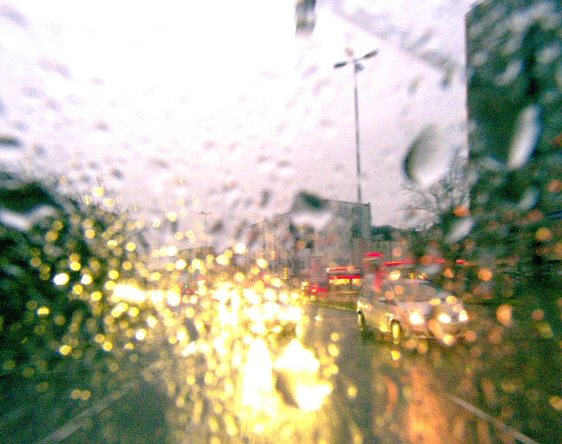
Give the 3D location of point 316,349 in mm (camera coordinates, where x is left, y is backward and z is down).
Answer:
(-2733, -26765, 9910)

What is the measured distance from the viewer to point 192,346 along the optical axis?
10051mm

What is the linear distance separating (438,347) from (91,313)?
21.6m

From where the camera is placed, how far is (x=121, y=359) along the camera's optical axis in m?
8.77

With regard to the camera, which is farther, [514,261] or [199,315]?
[514,261]

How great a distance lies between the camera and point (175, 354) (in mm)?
9036

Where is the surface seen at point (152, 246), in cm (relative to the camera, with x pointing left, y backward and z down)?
(1484, -4101, 295)

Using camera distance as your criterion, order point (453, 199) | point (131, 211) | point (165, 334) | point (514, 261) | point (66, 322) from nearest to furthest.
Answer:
point (165, 334) → point (66, 322) → point (514, 261) → point (131, 211) → point (453, 199)

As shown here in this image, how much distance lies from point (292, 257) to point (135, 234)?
1519 centimetres

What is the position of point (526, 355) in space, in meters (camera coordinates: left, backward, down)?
(-6.43, -9.04, 3.50)

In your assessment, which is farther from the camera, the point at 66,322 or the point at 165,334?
the point at 66,322

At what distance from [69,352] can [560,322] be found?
13725mm

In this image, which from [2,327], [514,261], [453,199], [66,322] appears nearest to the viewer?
[2,327]

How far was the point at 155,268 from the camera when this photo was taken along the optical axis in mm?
41045

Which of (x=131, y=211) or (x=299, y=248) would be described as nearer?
(x=299, y=248)

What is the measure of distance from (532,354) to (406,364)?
353 cm

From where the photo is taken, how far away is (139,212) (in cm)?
3388

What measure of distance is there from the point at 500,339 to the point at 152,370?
903 centimetres

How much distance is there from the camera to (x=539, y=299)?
904 centimetres

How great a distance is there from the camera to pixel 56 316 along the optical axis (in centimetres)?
1519

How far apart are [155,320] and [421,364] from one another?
51.6 feet

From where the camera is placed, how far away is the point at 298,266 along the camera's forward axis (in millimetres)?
28167

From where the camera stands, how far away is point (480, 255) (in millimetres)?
24635
